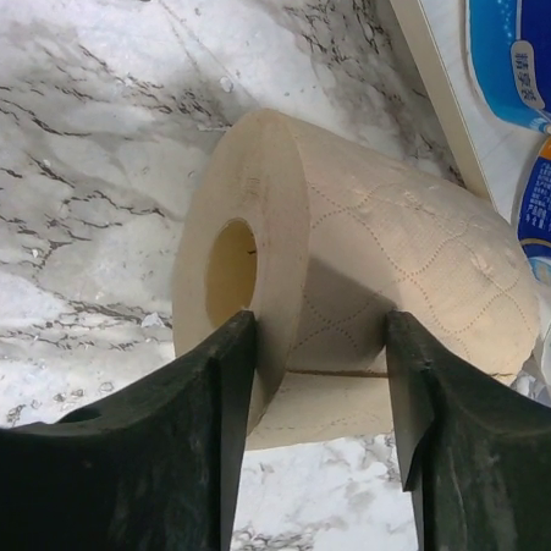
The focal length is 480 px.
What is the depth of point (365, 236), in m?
0.14
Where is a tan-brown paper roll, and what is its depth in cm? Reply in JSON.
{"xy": [312, 232], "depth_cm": 13.0}
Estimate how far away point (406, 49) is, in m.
0.23
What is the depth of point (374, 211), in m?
0.14
